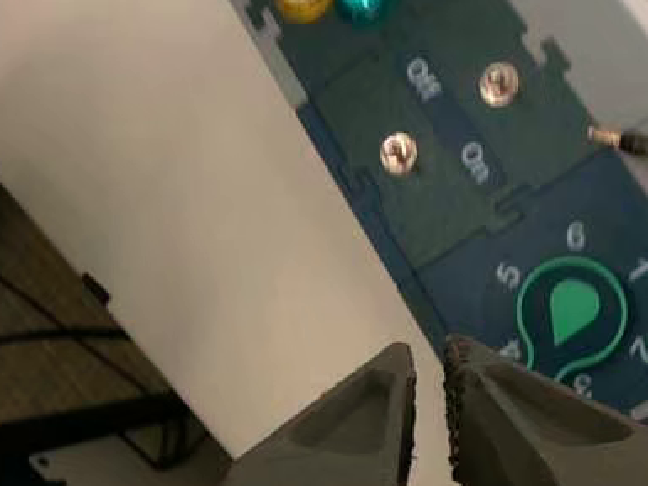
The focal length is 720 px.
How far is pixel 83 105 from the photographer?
1.700 ft

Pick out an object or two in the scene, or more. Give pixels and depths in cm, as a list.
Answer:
- bottom switch [399,152]: 32.1 cm
- green knob [569,311]: 26.6 cm

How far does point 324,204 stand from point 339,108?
102 mm

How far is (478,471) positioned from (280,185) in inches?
13.44

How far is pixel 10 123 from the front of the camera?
547mm

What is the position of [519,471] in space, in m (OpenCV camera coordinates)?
(0.024, 0.028, 0.087)

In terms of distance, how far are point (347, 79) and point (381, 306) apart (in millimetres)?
137

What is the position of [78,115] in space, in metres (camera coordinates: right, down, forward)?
(-0.172, -0.090, 0.519)

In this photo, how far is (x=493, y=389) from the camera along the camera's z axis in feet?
0.347

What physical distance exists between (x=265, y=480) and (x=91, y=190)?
458 mm

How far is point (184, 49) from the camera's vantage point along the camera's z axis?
19.04 inches

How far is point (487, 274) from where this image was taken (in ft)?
0.990

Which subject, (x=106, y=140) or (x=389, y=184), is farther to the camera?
(x=106, y=140)

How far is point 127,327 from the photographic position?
0.485 metres

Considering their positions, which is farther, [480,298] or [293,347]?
[293,347]

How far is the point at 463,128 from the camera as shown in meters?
0.311

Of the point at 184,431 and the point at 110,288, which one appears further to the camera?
the point at 184,431

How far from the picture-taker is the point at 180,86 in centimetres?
48.3
